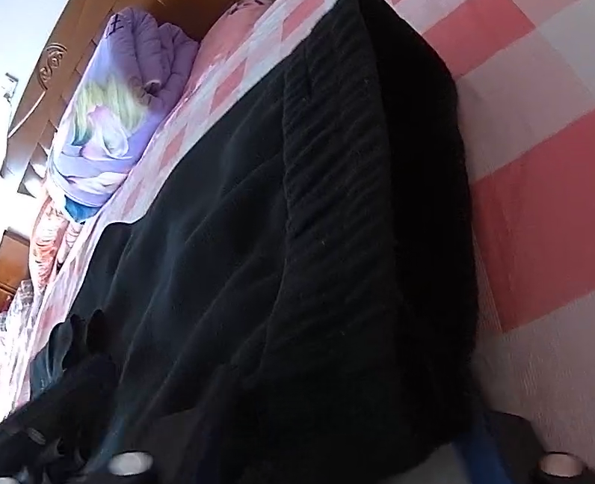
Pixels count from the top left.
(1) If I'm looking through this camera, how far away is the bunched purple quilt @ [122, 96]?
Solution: It's roughly 1.3 m from the lens.
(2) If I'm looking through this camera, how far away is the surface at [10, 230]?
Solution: It's roughly 2.8 m from the lens.
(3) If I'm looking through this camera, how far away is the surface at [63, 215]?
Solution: It's roughly 1.8 m from the lens.
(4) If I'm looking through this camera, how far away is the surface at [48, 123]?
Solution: It's roughly 2.1 m from the lens.
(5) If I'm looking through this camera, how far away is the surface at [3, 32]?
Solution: It's roughly 1.8 m from the lens.
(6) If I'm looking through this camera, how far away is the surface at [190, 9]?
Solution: It's roughly 1.6 m from the lens.
